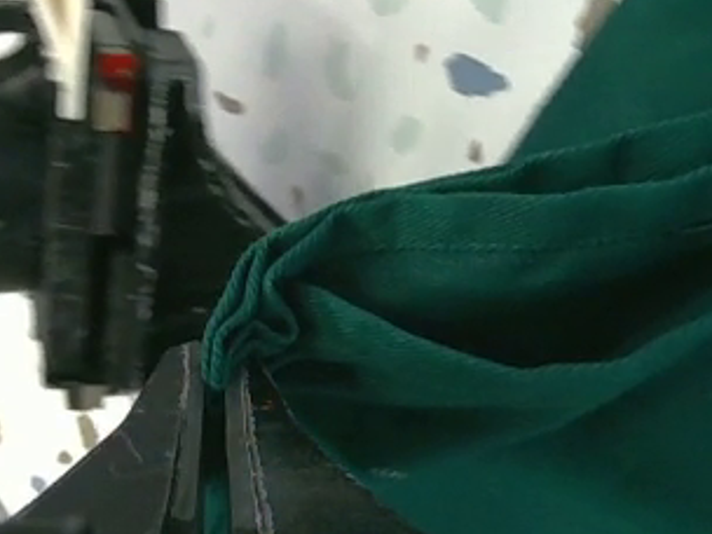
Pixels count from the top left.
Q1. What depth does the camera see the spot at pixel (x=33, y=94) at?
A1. 21.4 cm

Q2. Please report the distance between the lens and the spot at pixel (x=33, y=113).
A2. 21.4 cm

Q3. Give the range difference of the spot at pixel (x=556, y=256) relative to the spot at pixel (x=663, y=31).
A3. -5.2 cm

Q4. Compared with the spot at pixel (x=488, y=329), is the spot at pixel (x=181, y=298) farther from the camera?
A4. yes

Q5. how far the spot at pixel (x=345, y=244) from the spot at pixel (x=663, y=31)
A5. 11.7 cm

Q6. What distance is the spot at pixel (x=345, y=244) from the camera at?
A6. 15.6 cm

